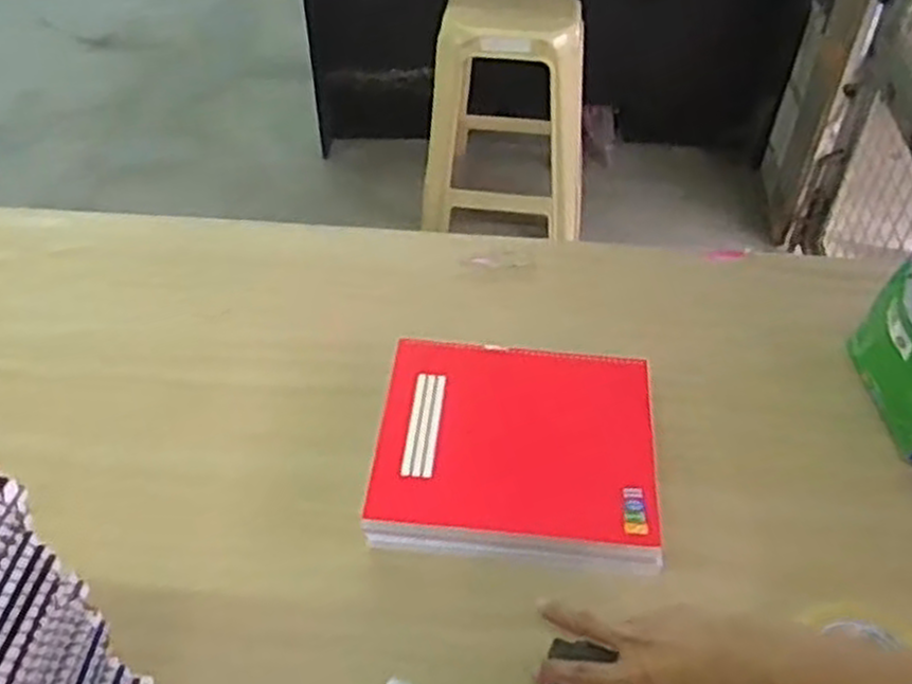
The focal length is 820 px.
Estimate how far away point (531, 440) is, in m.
0.73
